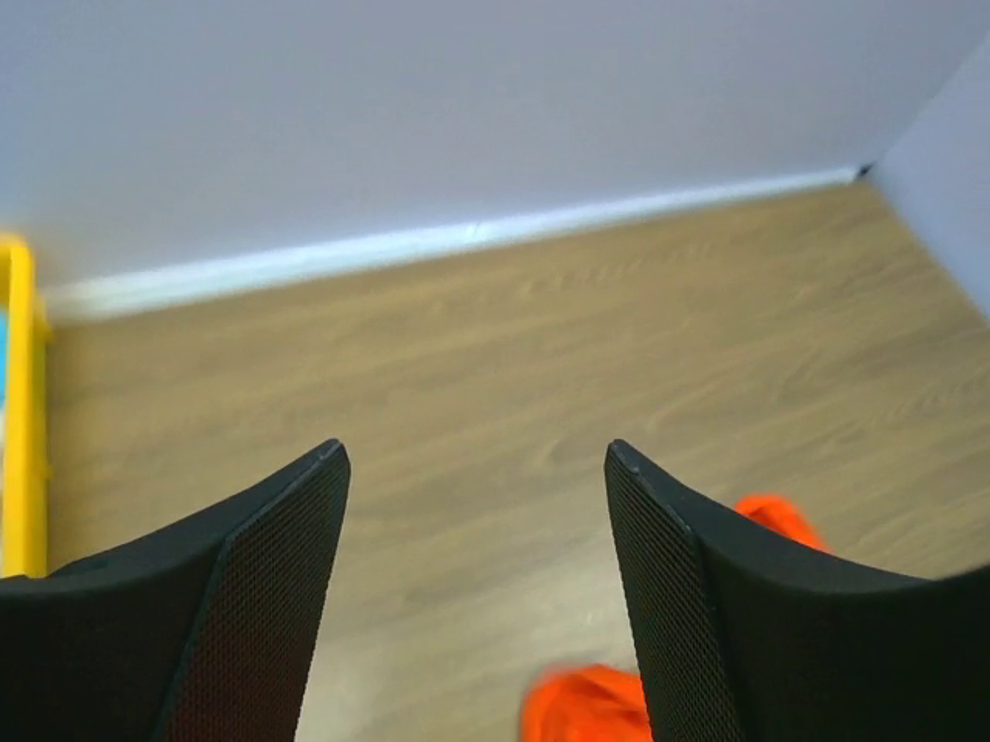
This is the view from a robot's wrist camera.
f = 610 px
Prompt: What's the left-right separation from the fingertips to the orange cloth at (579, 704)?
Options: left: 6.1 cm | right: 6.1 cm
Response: right: 6.1 cm

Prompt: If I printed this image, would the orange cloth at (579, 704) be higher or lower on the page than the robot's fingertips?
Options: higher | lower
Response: lower

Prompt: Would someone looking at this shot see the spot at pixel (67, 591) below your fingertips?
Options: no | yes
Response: yes

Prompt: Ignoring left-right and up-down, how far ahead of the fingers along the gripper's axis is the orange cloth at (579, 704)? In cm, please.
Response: 1.2 cm

